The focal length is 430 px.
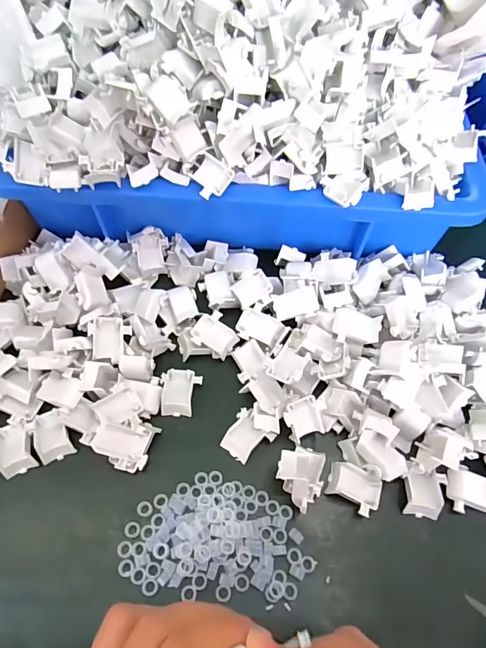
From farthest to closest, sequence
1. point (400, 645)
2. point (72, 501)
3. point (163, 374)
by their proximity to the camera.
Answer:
point (163, 374) → point (72, 501) → point (400, 645)

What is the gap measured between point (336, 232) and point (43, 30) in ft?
0.857

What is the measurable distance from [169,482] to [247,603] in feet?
0.271

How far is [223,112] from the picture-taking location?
0.930 feet

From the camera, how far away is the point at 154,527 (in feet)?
0.870

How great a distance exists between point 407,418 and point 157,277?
0.726 feet

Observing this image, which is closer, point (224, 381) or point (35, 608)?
point (35, 608)

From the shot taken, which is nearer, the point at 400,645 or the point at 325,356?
the point at 400,645

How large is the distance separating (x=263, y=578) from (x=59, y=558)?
0.123m

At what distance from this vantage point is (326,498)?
280mm

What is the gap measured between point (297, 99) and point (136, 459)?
251 mm

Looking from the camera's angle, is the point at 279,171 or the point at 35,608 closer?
the point at 35,608

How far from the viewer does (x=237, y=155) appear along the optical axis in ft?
0.994

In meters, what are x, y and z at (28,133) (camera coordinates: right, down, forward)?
(-0.144, -0.128, 0.289)

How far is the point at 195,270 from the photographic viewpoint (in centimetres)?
35.7

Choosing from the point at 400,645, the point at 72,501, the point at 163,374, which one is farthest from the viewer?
the point at 163,374

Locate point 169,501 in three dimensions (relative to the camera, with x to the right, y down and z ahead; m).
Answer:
(-0.046, 0.111, 0.271)

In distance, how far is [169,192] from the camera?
308 mm

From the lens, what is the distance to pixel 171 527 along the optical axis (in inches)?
10.40

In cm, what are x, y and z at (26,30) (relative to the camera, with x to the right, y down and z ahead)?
(-15.8, -21.4, 31.5)

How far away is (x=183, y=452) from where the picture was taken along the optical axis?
29.3 cm

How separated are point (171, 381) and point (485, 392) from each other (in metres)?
0.218

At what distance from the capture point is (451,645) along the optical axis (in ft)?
0.794
